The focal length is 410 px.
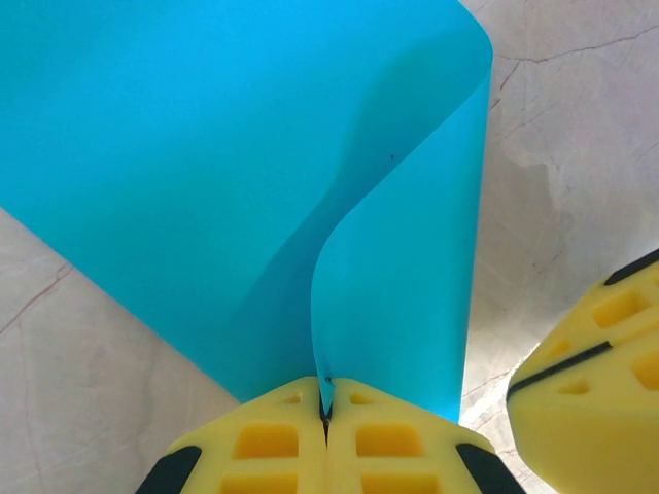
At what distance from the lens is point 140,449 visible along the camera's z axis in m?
0.083

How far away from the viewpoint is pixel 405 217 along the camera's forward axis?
0.097 metres

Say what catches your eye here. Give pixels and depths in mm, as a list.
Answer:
- paper (206, 154): 80 mm

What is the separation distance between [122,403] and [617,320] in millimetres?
104

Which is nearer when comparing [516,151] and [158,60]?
[158,60]

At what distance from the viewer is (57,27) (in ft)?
0.228

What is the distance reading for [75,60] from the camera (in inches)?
2.79

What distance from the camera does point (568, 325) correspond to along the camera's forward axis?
8.6 centimetres

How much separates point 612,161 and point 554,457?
9.3cm

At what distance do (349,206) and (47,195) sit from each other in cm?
5.9

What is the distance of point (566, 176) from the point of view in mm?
115

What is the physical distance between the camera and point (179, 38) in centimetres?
7.6

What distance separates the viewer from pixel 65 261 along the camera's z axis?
0.245 ft

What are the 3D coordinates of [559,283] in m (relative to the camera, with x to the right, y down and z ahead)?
(0.070, 0.010, 0.119)

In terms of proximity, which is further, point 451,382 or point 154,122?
point 451,382

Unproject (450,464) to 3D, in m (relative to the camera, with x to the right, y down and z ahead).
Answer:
(0.018, 0.031, 0.057)
